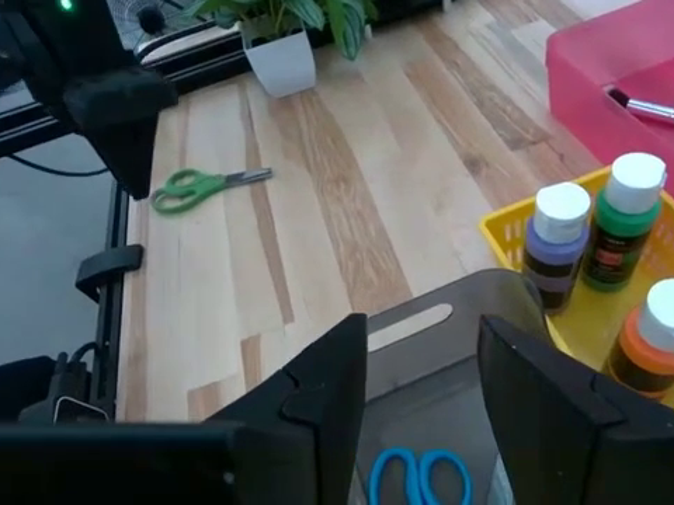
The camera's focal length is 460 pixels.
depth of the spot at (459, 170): 40.0 cm
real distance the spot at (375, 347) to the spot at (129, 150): 22.8 cm
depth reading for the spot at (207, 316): 37.7 cm
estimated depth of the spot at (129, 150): 34.3 cm
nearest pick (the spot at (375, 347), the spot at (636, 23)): The spot at (375, 347)
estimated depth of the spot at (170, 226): 45.3 cm
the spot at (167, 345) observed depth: 36.9 cm
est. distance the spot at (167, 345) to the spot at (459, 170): 28.3 cm
